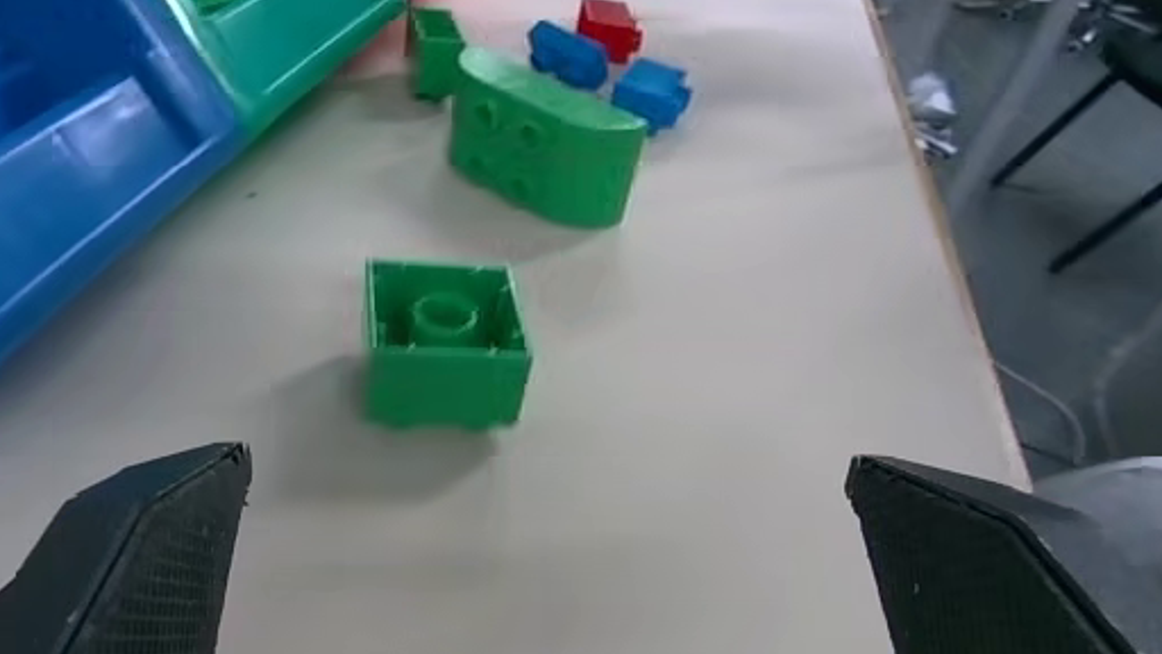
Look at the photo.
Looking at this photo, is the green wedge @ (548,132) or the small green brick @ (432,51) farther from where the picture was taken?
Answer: small green brick
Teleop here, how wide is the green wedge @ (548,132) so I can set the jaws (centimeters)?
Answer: 3.5
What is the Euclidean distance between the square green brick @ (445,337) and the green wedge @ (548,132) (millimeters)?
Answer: 95
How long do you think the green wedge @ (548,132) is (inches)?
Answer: 2.3
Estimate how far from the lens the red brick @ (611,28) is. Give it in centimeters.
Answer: 34.1
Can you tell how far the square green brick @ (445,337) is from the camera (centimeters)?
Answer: 17.7
